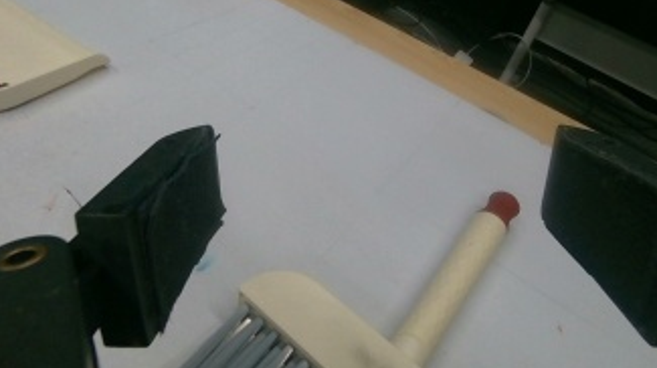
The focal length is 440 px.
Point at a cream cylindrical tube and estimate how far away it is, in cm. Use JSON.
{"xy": [417, 336], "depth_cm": 21.6}
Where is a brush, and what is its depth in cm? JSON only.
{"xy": [292, 334], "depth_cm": 20.1}
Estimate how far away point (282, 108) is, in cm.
34.9
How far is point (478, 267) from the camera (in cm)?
25.4
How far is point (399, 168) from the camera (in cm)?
32.7
